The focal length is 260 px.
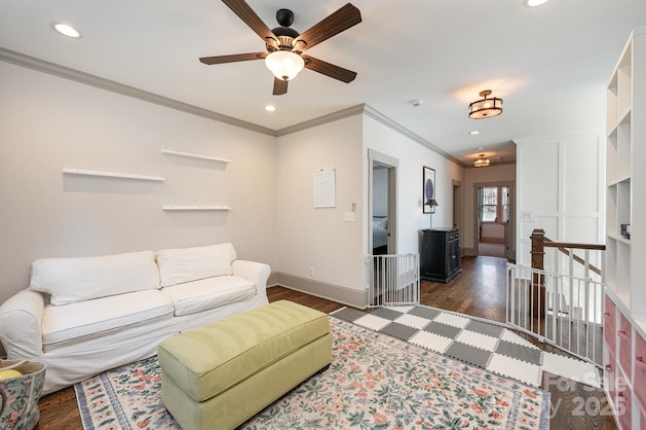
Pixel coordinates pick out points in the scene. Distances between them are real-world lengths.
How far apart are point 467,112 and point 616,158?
2.13m

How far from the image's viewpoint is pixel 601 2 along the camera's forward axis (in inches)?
67.0

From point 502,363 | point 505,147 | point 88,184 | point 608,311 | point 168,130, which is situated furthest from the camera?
point 505,147

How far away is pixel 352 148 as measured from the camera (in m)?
3.50

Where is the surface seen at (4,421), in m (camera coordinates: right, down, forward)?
(-1.71, 1.11, 1.40)

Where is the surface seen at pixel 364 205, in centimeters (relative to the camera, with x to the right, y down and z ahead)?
(54, -13, 343)

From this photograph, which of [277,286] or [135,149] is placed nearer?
[135,149]

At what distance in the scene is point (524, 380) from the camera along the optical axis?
6.46ft

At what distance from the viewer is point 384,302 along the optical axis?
3549 millimetres

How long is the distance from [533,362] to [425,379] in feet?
3.30

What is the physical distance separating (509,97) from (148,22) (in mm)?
3753

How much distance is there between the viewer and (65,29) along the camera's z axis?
198 centimetres

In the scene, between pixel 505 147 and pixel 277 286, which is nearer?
pixel 277 286

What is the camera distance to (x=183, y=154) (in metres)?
3.29

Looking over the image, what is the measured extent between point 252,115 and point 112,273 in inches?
100

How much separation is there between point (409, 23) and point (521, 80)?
5.44 feet

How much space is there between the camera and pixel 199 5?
68.6 inches

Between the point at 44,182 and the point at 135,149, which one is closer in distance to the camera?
the point at 44,182

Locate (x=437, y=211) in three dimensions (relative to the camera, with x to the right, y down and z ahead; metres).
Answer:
(2.52, -0.09, 5.80)

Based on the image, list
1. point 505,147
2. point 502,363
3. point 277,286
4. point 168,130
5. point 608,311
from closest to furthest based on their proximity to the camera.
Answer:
point 608,311
point 502,363
point 168,130
point 277,286
point 505,147

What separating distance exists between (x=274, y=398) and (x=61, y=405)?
1440 mm

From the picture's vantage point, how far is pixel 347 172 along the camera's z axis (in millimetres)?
3550

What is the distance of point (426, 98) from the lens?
10.4 feet
